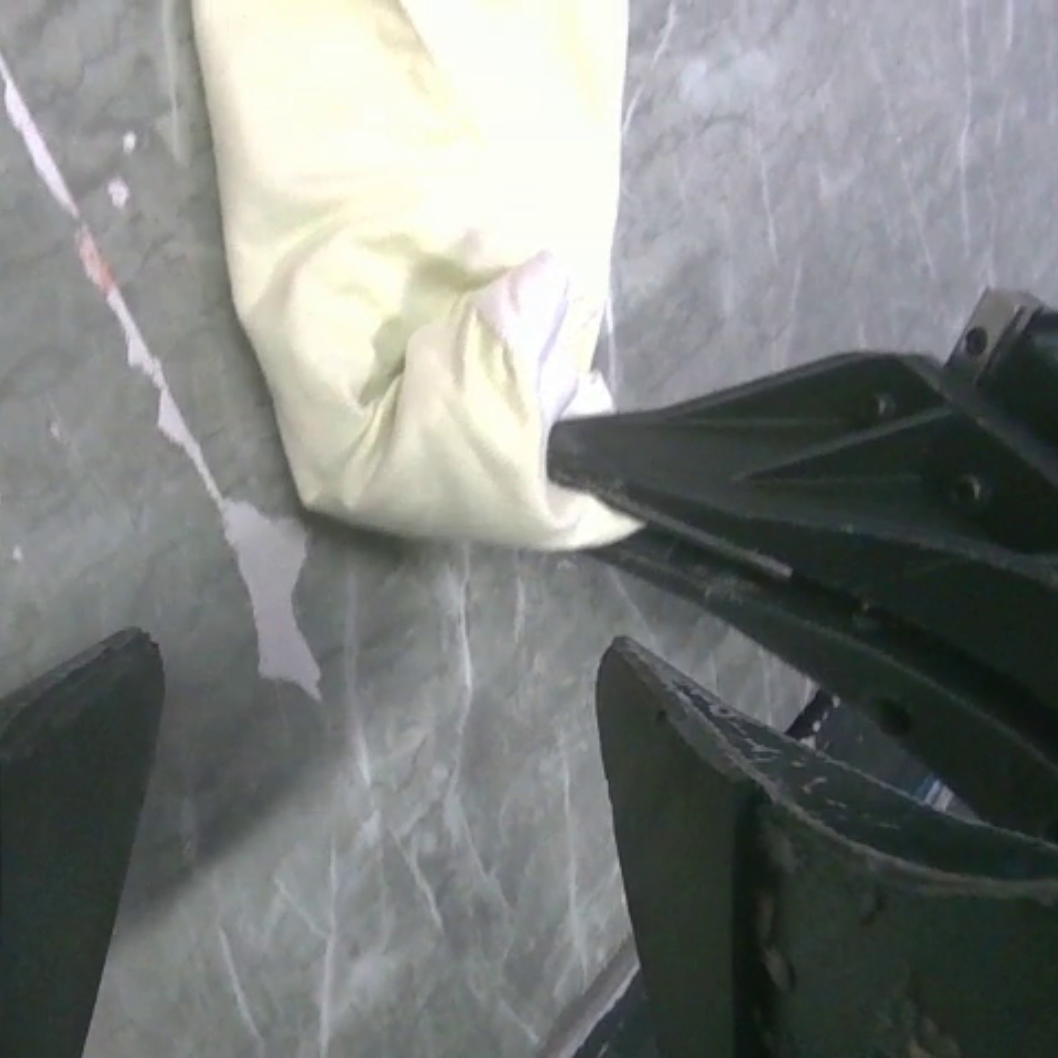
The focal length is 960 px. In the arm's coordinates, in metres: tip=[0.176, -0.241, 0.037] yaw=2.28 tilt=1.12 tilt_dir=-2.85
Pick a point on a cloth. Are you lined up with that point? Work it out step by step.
Cloth: pixel (413, 120)
Going straight down, the gripper lands at: (282, 641)
Error right in the picture ≈ 0.013 m
Error up in the picture ≈ 0.094 m
Picture right, in the arm's axes = (cos(yaw), sin(yaw)) = (cos(2.28), sin(2.28)) = (-0.651, 0.759)
Picture up, in the arm's axes = (-sin(yaw), cos(yaw)) = (-0.759, -0.651)
Move = error right × picture right + error up × picture up = 0.013 × (-0.651, 0.759) + 0.094 × (-0.759, -0.651) = (-0.080, -0.051) m
Goal = tip + move = (0.176, -0.241) + (-0.080, -0.051) = (0.096, -0.292) m
Distance to move = √((-0.080)² + (-0.051)²) = 0.095 m
Lined up (within 0.02 m)? 0.095 ≥ 0.02, so no
